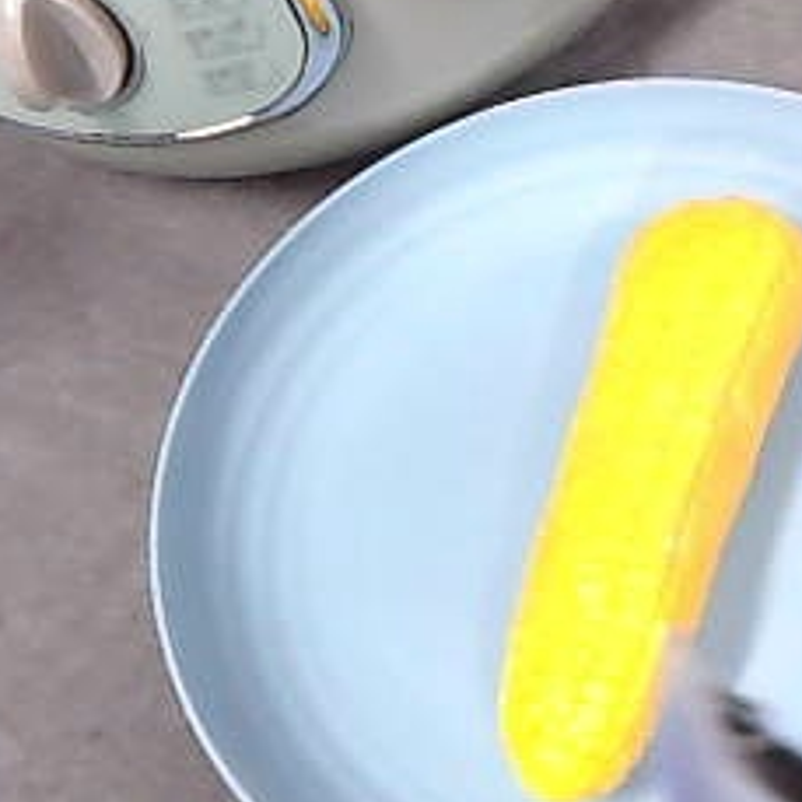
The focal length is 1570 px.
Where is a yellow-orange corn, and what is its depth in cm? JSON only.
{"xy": [705, 320], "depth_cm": 31.9}
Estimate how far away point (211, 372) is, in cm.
36.9
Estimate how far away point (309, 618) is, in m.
0.352
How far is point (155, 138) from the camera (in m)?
0.379
